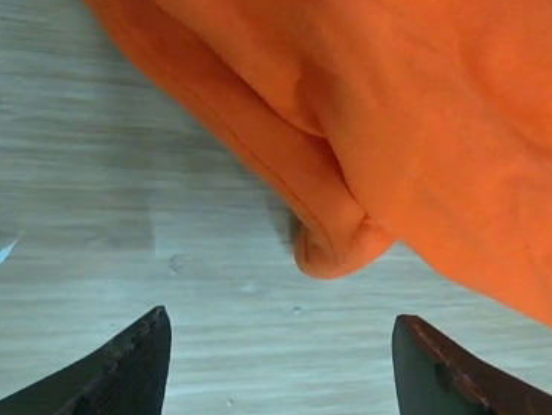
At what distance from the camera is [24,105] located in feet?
0.470

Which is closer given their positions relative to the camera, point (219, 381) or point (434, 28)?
point (434, 28)

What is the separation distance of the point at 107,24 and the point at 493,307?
16.8 cm

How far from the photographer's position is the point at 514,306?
18.8cm

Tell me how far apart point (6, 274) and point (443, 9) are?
0.441 feet

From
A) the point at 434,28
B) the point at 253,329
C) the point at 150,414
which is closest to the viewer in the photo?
the point at 150,414

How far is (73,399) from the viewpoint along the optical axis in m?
0.089

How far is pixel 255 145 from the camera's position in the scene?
0.151 metres

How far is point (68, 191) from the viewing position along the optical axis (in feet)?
0.509

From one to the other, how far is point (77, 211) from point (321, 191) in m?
0.066

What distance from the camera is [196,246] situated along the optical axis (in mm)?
172

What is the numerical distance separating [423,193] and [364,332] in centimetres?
7.1

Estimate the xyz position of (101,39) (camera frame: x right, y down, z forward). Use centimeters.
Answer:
(-4.1, -3.9, 14.2)

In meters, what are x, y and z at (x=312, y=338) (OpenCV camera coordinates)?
(0.013, 0.046, 0.200)

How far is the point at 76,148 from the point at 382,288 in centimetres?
10.9

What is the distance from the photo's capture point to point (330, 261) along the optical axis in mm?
171

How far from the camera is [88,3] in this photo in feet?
0.445

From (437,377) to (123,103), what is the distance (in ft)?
0.327

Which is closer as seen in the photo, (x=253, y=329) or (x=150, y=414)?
(x=150, y=414)

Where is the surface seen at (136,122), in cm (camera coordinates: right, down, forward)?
(-3.5, -2.1, 15.2)

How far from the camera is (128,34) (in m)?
0.139

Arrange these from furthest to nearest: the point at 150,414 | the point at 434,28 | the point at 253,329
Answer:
the point at 253,329, the point at 434,28, the point at 150,414

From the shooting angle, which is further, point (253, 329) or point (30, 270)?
point (253, 329)
